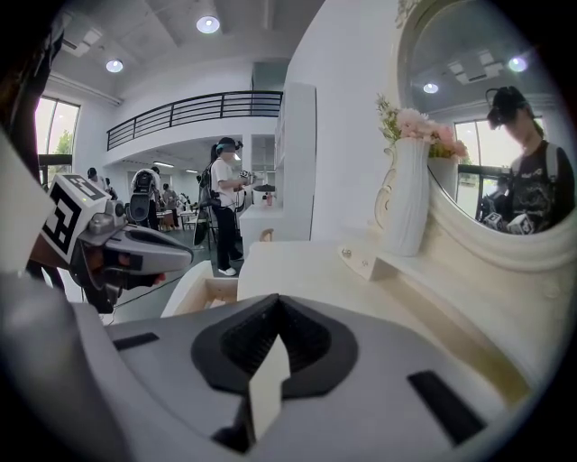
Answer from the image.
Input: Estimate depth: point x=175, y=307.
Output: The camera is 0.236 m from point x=175, y=307.
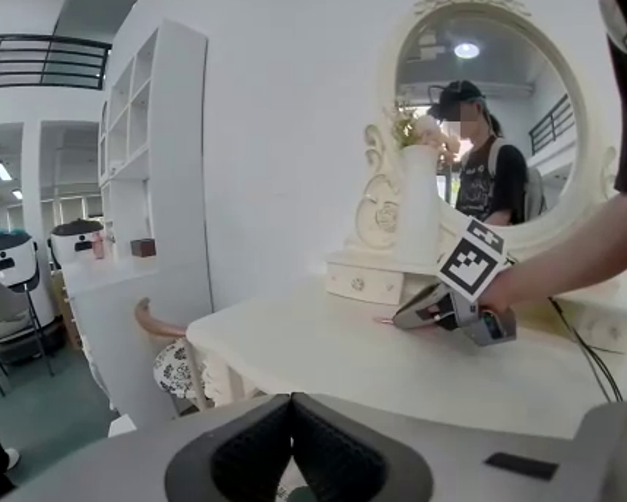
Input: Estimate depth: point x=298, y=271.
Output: The camera is 0.731 m from point x=298, y=271.
